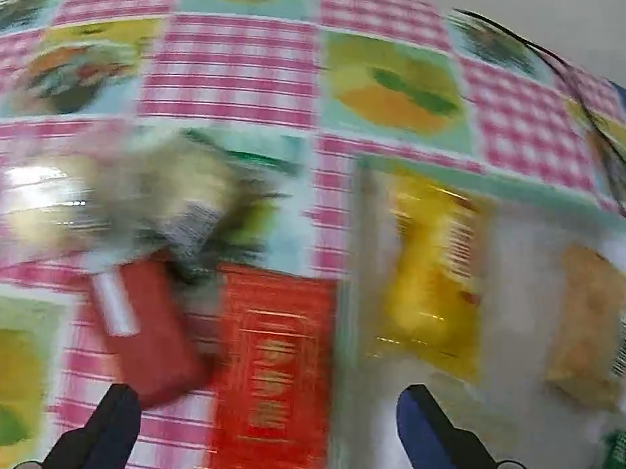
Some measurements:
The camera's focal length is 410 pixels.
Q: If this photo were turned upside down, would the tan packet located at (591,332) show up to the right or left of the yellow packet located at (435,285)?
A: left
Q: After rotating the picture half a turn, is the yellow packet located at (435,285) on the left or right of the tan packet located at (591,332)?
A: right
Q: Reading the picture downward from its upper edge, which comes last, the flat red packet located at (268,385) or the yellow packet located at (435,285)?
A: the flat red packet
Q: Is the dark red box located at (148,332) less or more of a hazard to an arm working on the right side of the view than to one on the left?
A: less
